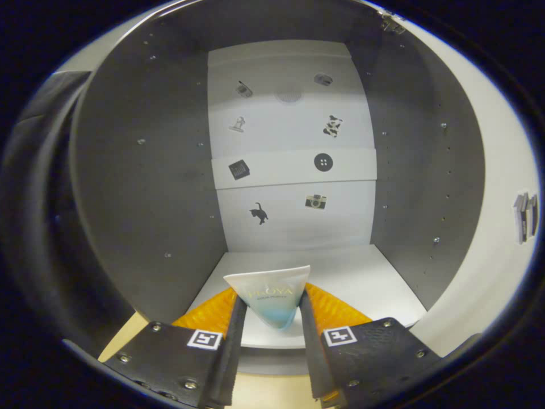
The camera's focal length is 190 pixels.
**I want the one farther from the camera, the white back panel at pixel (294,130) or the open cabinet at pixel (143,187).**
The white back panel is the more distant one.

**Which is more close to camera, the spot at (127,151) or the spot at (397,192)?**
The spot at (127,151) is closest.

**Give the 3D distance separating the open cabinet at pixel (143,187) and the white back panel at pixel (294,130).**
Somewhere around 11.7 inches.

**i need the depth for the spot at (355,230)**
Roughly 15.1 inches from the viewpoint.

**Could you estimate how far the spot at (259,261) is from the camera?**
It's about 14.4 inches away.

